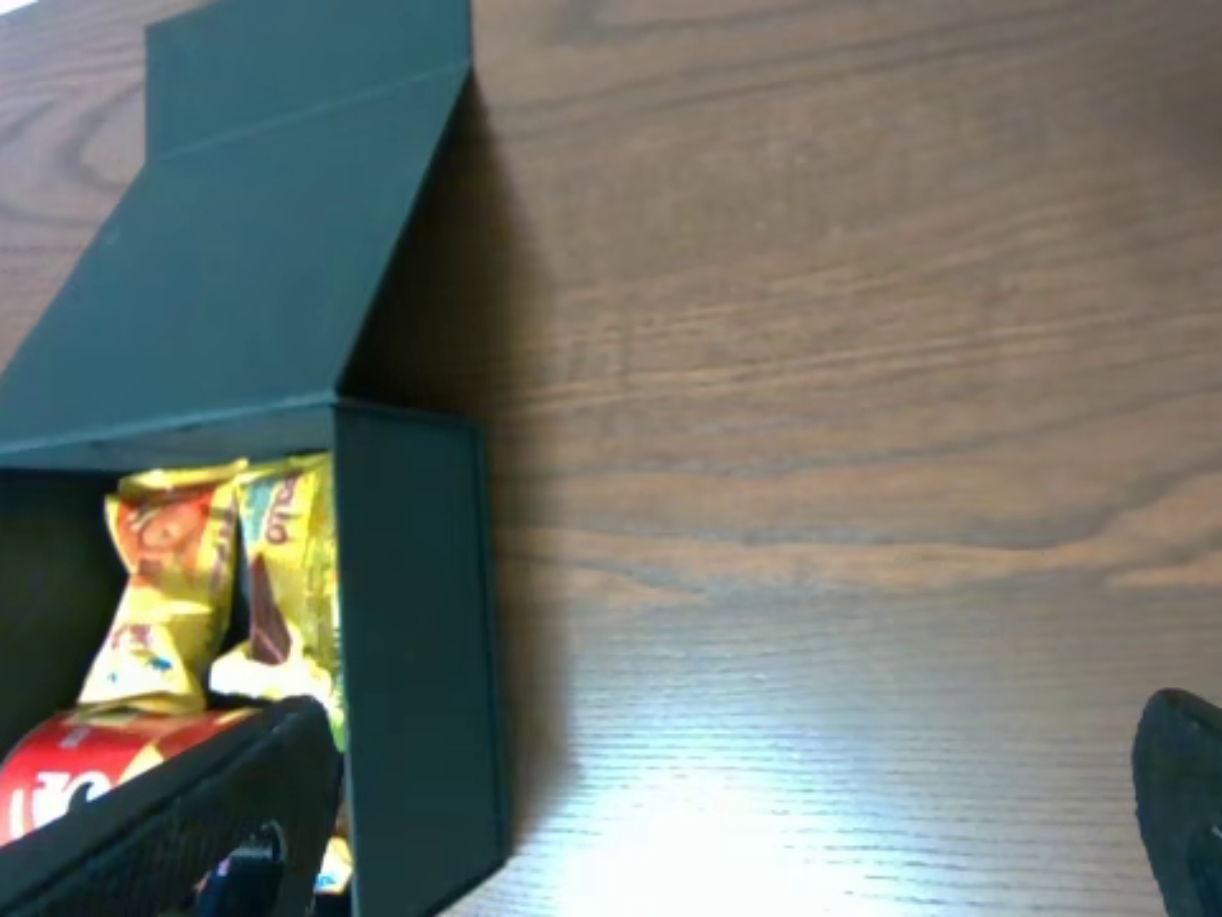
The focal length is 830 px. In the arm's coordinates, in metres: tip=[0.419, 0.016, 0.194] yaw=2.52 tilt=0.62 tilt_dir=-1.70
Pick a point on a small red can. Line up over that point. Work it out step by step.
Small red can: at (82, 752)
Where the gripper would land: (913, 617)
Gap right in the image ≈ -0.311 m
Gap up in the image ≈ -0.059 m
Image right, in the arm's axes = (cos(yaw), sin(yaw)) = (cos(2.52), sin(2.52)) = (-0.813, 0.582)
Image up, in the arm's axes = (-sin(yaw), cos(yaw)) = (-0.582, -0.813)
Move = gap right × image right + gap up × image up = -0.311 × (-0.813, 0.582) + (-0.059) × (-0.582, -0.813) = (0.287, -0.133) m
Target = tip + move = (0.419, 0.016) + (0.287, -0.133) = (0.706, -0.117) m
Length of the move = √(0.287² + (-0.133)²) = 0.316 m
Already lined up (within 0.02 m)? 0.316 ≥ 0.02, so no
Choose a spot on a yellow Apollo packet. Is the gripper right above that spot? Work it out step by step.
Yellow Apollo packet: at (174, 508)
Where the gripper would land: (913, 617)
Gap right in the image ≈ -0.318 m
Gap up in the image ≈ 0.038 m
Image right, in the arm's axes = (cos(yaw), sin(yaw)) = (cos(2.52), sin(2.52)) = (-0.813, 0.582)
Image up, in the arm's axes = (-sin(yaw), cos(yaw)) = (-0.582, -0.813)
Move = gap right × image right + gap up × image up = -0.318 × (-0.813, 0.582) + 0.038 × (-0.582, -0.813) = (0.236, -0.216) m
Target = tip + move = (0.419, 0.016) + (0.236, -0.216) = (0.655, -0.200) m
Length of the move = √(0.236² + (-0.216)²) = 0.320 m
Lined up (within 0.02 m)? 0.320 ≥ 0.02, so no
